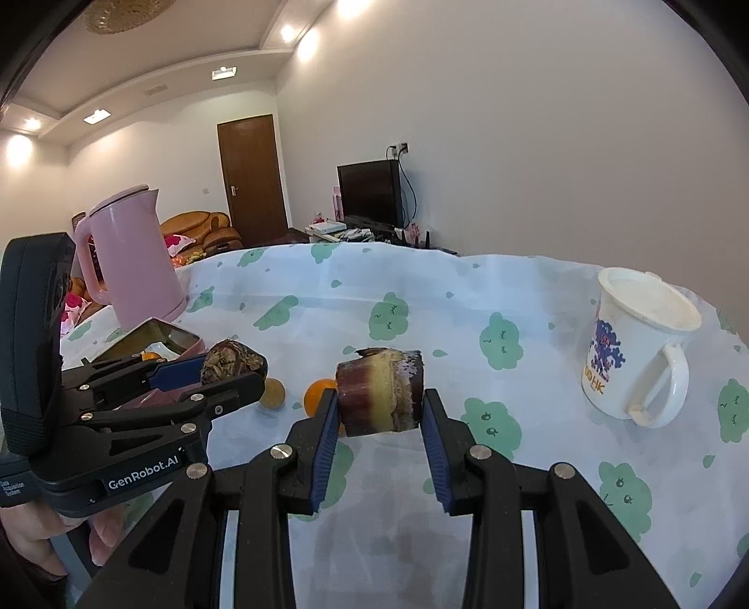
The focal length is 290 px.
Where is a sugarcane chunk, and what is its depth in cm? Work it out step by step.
Position in the image: (379, 394)
Edge pixels: (338, 394), (423, 386)
Size in the image = √((423 − 338)² + (394 − 386)²) = 85 px
Real size ≈ 3.5 cm
Depth = focal length × real size / size in the image = 290 × 3.5 / 85 = 11.9 cm
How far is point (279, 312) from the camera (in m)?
0.354
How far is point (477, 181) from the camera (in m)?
1.237
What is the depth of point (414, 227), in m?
1.642
